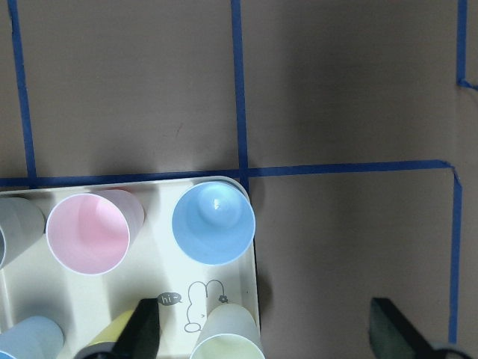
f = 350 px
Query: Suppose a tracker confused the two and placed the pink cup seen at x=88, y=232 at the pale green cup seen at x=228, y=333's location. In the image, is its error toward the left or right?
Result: right
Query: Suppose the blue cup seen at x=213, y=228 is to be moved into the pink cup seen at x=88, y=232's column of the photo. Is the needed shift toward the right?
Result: no
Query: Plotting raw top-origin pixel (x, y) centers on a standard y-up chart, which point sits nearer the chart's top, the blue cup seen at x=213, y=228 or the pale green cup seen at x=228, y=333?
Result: the pale green cup
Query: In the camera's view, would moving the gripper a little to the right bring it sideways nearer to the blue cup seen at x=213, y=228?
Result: no
